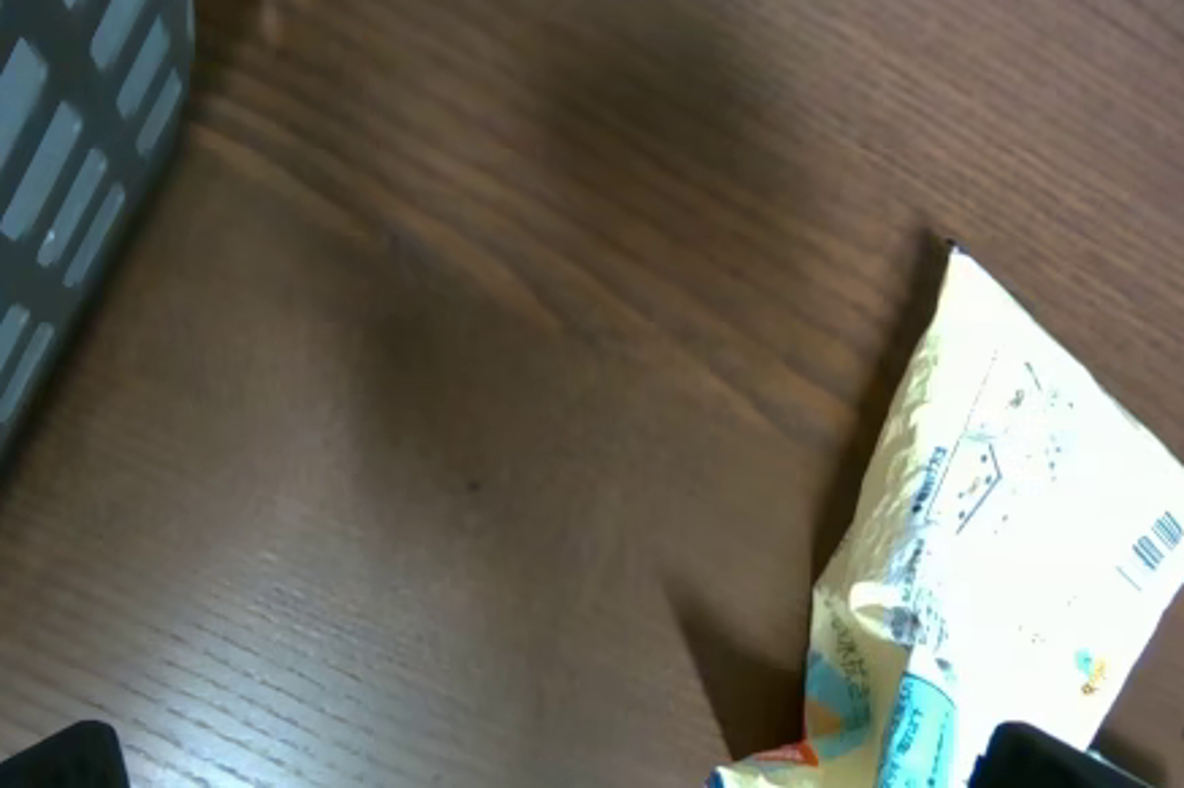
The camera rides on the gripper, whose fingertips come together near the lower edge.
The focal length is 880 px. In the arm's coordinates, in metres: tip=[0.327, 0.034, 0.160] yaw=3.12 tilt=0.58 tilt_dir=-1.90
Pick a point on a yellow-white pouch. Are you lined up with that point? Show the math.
Yellow-white pouch: pixel (1033, 529)
Spot straight below the gripper: (427, 627)
Gap right in the picture ~ 0.166 m
Gap up in the picture ~ 0.031 m
Picture right, in the arm's axes = (cos(yaw), sin(yaw)) = (cos(3.12), sin(3.12)) = (-1.000, 0.022)
Picture up, in the arm's axes = (-sin(yaw), cos(yaw)) = (-0.022, -1.000)
Move = gap right * picture right + gap up * picture up = 0.166 * (-1.000, 0.022) + 0.031 * (-0.022, -1.000) = (-0.167, -0.027) m
Goal = tip + move = (0.327, 0.034) + (-0.167, -0.027) = (0.160, 0.007) m
Distance to move = sqrt((-0.167)**2 + (-0.027)**2) = 0.169 m
Lined up (within 0.02 m)? 0.169 >= 0.02, so no
